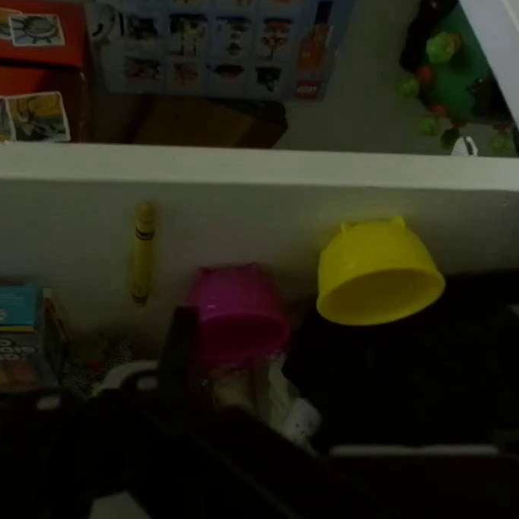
Operator: Making a two-panel strip of the pink cup @ <234, 298> and the yellow crayon @ <147, 211> arranged as they are in the photo, which panel goes on the left, the yellow crayon @ <147, 211> or the pink cup @ <234, 298>?
Robot: The yellow crayon.
Operator: If the arm picks up objects in order from the right of the image to the left, which does it grab first, the yellow crayon @ <147, 211> or the pink cup @ <234, 298>?
Robot: The pink cup.
